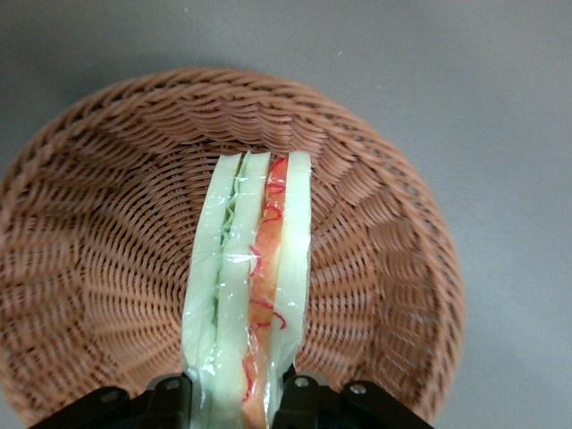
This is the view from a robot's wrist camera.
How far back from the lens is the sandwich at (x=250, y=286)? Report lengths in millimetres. About 129 millimetres.
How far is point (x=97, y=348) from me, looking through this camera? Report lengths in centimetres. It's roughly 23.8 centimetres from the lens.
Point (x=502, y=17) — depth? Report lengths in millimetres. About 226 millimetres.
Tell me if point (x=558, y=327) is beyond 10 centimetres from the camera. yes
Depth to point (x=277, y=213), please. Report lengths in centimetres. 14.2 centimetres.
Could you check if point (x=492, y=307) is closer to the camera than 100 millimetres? no
